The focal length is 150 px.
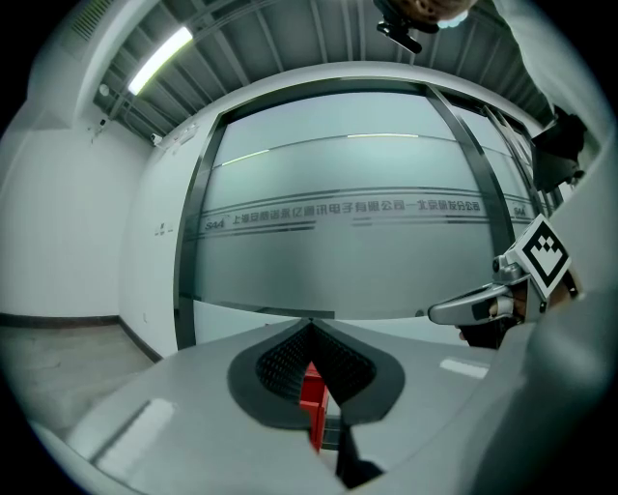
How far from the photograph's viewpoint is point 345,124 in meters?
0.823

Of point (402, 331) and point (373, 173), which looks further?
point (373, 173)

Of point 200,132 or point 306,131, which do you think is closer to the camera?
point 306,131

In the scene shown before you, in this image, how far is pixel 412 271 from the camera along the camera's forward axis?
1.988ft

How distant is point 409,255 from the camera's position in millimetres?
621

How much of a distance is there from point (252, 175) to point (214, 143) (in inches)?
27.06

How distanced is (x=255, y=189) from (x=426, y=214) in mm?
1006

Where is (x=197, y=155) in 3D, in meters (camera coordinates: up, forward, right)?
(0.875, 1.056, -1.069)

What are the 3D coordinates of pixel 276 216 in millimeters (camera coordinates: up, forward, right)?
(173, 808, -185)

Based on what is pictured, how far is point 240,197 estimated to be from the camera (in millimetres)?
894

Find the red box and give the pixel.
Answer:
(311, 392)

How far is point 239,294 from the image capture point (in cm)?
78.2

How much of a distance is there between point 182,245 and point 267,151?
2.939 ft

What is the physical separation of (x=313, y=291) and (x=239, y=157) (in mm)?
1116

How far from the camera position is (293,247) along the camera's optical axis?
0.755m

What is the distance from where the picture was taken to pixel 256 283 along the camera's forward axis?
769 millimetres

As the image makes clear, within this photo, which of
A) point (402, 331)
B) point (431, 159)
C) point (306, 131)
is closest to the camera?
point (402, 331)

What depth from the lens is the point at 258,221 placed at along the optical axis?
0.830 meters
